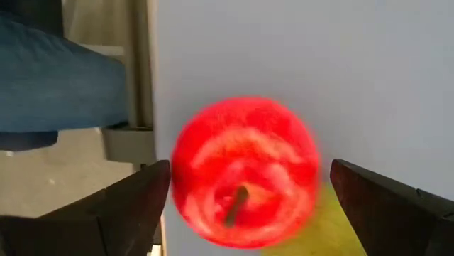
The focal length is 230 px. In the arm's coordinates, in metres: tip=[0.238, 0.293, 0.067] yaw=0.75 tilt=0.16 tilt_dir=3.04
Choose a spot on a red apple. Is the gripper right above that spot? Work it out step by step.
Red apple: at (241, 152)
Going straight down, the gripper lands at: (250, 167)
Gap right in the picture ≈ -0.004 m
Gap up in the picture ≈ 0.012 m
Picture right, in the arm's axes = (cos(yaw), sin(yaw)) = (cos(0.75), sin(0.75)) = (0.732, 0.682)
Picture up, in the arm's axes = (-sin(yaw), cos(yaw)) = (-0.682, 0.732)
Move = gap right × picture right + gap up × picture up = -0.004 × (0.732, 0.682) + 0.012 × (-0.682, 0.732) = (-0.011, 0.006) m
Target = tip + move = (0.238, 0.293) + (-0.011, 0.006) = (0.227, 0.299) m
Distance to move = √((-0.011)² + 0.006²) = 0.013 m
Lined up (within 0.02 m)? 0.013 < 0.02, so yes
